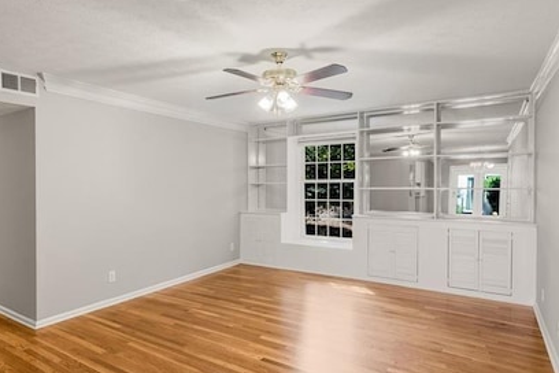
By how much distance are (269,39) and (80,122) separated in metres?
2.42

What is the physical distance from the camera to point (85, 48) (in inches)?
110

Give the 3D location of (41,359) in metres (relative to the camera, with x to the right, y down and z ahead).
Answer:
(-1.92, 1.39, 2.88)

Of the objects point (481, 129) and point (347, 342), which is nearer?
point (347, 342)

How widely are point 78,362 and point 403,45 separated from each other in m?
3.57

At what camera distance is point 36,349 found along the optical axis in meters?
3.06

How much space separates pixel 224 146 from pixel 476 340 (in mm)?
4224

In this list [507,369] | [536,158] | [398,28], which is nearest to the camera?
[398,28]

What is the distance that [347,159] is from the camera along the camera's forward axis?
6159 millimetres

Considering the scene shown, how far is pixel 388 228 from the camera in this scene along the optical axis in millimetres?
5575

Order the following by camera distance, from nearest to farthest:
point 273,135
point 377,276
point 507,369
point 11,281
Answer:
point 507,369
point 11,281
point 377,276
point 273,135

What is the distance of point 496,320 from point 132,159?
4392 mm

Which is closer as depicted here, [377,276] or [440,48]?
[440,48]

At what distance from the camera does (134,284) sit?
15.1ft

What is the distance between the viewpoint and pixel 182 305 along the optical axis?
4355mm

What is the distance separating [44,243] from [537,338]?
474cm

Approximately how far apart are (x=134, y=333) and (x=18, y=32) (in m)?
2.73

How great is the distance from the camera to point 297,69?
3541 mm

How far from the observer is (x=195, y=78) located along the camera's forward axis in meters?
3.71

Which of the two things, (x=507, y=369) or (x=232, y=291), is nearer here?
(x=507, y=369)

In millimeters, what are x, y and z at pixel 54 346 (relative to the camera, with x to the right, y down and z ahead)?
(-1969, 1389, 3126)

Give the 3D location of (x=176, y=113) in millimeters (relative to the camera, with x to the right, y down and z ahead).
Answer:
(-1475, -1037, 5164)

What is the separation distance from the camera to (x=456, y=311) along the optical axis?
14.7 ft
